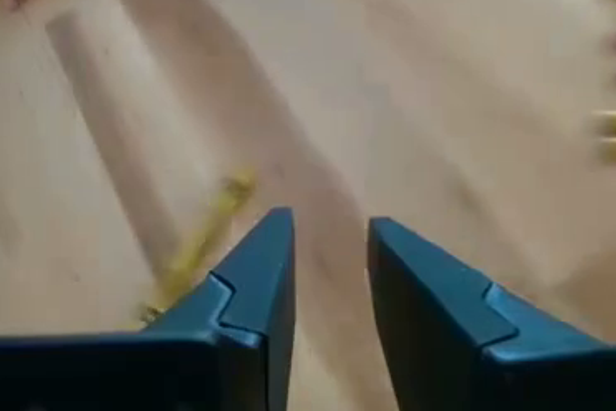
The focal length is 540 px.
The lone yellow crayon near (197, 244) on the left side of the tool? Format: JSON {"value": true}
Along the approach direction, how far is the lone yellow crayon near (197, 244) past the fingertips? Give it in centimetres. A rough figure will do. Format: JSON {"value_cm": 10}
